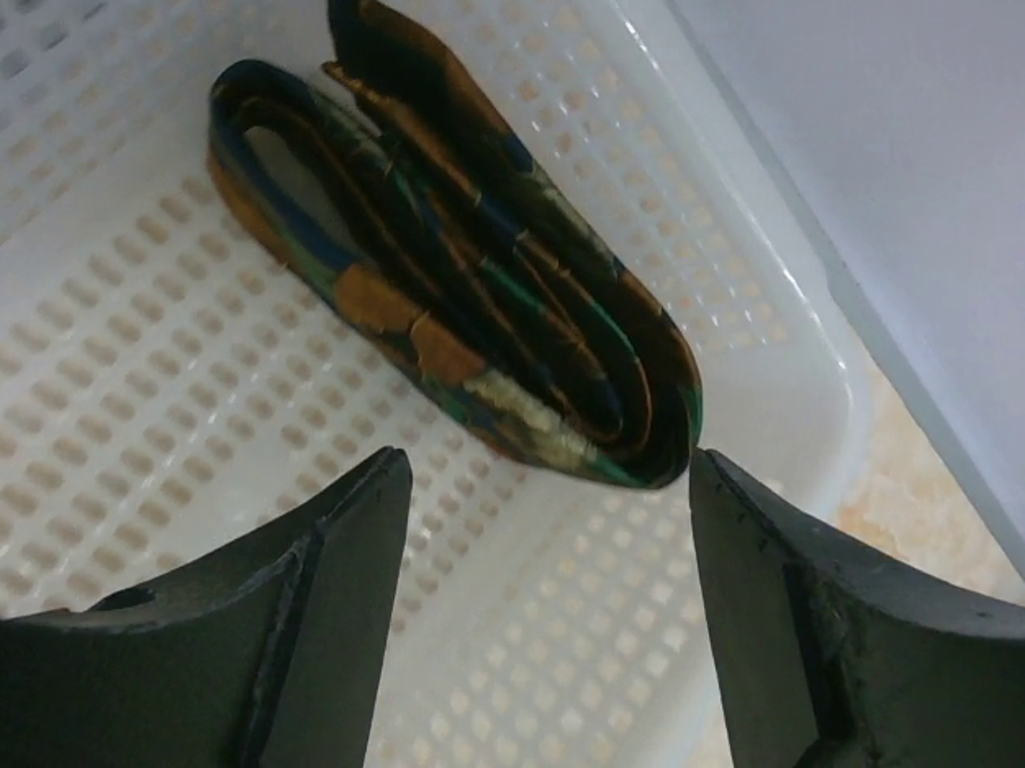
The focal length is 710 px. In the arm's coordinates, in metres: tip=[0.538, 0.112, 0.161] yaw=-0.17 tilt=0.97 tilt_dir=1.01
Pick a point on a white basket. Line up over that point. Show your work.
White basket: pixel (113, 392)
Spot straight below the gripper: (376, 427)
Offset right in the picture ≈ -0.082 m
Offset up in the picture ≈ 0.013 m
Picture right, in the arm's axes = (cos(yaw), sin(yaw)) = (cos(-0.17), sin(-0.17)) = (0.986, -0.169)
Picture up, in the arm's axes = (-sin(yaw), cos(yaw)) = (0.169, 0.986)
Move = offset right × picture right + offset up × picture up = -0.082 × (0.986, -0.169) + 0.013 × (0.169, 0.986) = (-0.079, 0.027) m
Goal = tip + move = (0.538, 0.112) + (-0.079, 0.027) = (0.459, 0.139) m
Distance to move = √((-0.079)² + 0.027²) = 0.083 m
Lined up before moving (within 0.02 m)? 0.083 ≥ 0.02, so no
